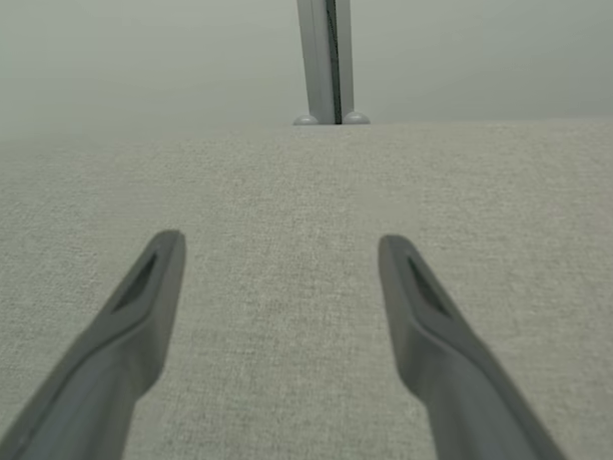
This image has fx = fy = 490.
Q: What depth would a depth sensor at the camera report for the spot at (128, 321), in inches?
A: about 3.1 inches
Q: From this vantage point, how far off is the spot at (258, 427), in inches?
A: about 7.0 inches
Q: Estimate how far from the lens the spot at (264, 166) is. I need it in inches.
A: about 13.2 inches
